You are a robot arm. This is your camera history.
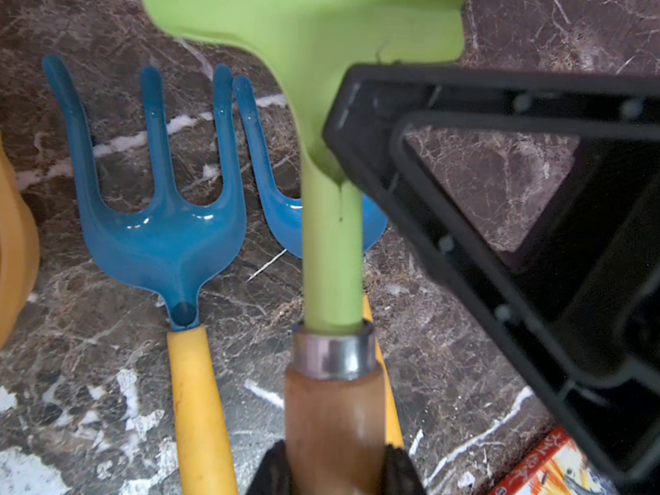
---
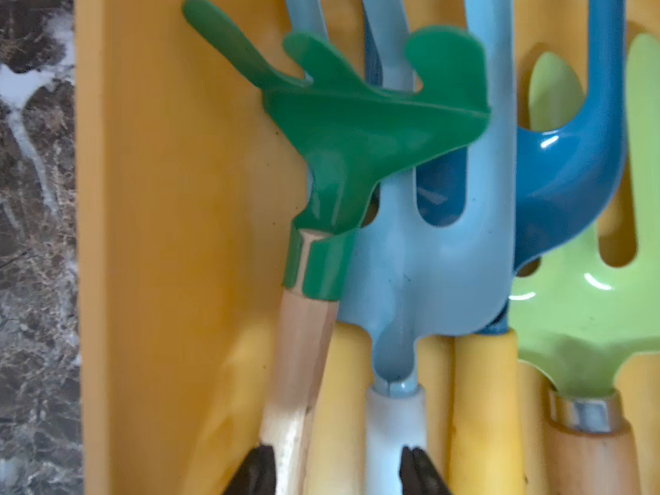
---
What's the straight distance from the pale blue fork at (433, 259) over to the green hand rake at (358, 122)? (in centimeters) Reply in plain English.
Around 4.1 cm.

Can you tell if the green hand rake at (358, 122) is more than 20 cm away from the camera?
No.

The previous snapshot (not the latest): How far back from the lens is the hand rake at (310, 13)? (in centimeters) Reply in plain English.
I'd say 8.0 cm.

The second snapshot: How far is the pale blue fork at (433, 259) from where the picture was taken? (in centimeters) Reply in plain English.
11.3 cm from the camera.

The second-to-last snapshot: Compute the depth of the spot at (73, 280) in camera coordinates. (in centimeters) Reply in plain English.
Depth: 17.6 cm.

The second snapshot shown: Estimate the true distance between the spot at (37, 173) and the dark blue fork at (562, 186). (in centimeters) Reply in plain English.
17.3 cm or so.

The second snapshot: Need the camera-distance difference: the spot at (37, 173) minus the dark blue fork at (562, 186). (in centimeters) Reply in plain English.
Estimated 3.5 cm.

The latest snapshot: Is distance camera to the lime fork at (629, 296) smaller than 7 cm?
No.

